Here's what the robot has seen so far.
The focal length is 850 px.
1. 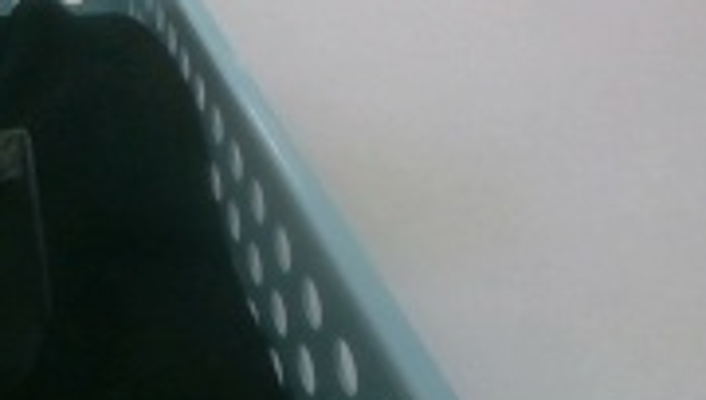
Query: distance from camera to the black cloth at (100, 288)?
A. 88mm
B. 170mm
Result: B
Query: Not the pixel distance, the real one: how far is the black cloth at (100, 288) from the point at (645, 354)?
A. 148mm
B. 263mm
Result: A
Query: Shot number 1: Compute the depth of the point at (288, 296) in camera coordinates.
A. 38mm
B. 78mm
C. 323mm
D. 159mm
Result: D
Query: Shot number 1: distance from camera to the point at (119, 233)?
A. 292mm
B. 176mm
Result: B
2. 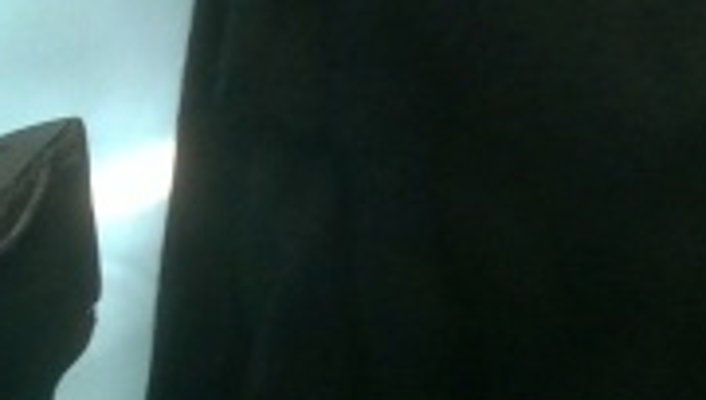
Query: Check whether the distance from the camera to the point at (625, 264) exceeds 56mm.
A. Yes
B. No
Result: A
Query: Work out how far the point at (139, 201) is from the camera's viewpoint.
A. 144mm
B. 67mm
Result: A
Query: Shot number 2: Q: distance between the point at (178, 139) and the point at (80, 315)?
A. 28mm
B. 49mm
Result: B
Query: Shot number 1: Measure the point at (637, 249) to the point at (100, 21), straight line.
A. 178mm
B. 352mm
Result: A
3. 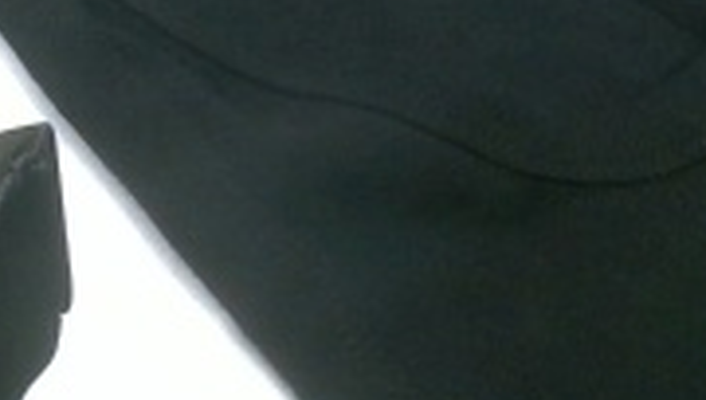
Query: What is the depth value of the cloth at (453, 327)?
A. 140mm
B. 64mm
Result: A
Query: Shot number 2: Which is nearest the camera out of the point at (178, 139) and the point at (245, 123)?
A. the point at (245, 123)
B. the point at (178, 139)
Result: A
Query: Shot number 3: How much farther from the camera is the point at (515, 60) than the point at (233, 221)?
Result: 23mm.
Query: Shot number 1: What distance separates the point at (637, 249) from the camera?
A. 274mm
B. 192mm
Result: A
